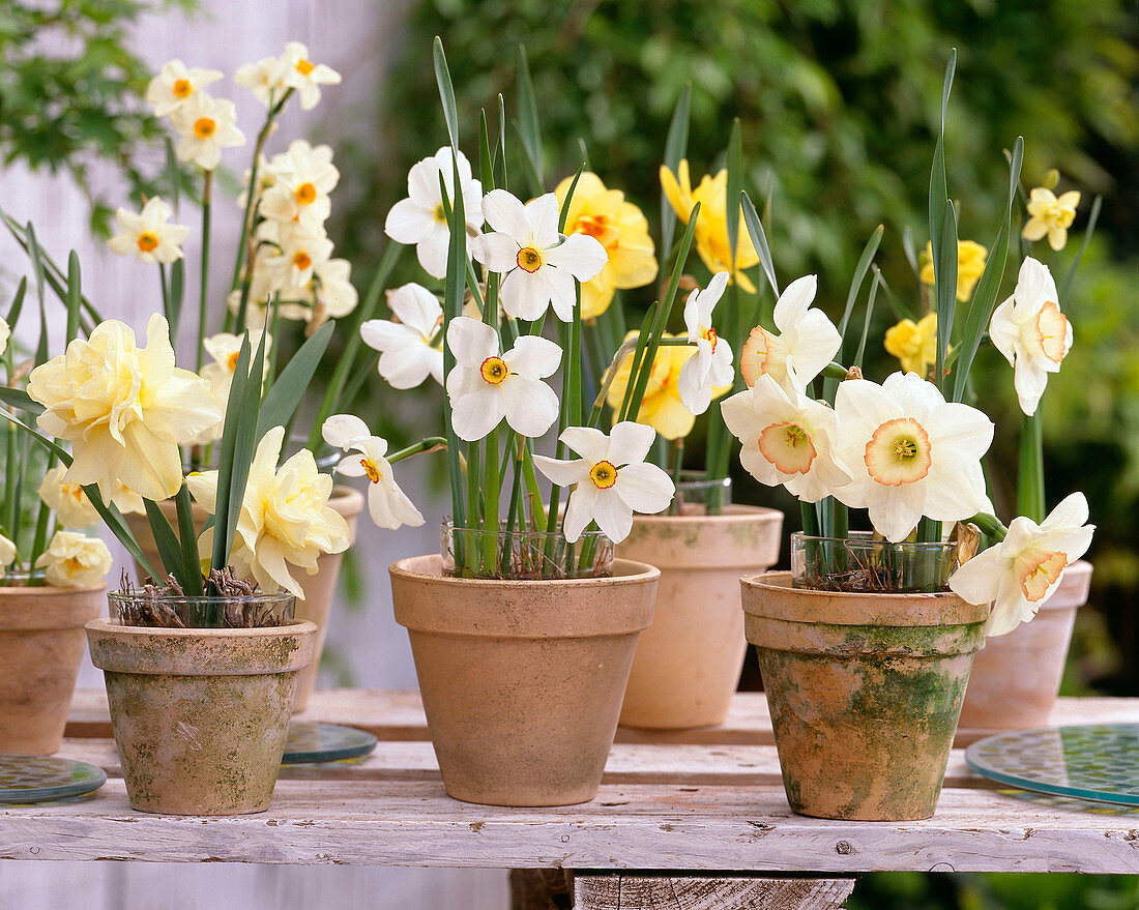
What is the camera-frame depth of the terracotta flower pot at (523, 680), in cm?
188.8
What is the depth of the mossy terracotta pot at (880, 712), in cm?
186.2
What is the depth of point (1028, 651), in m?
2.109
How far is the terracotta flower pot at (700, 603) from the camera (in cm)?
209.1
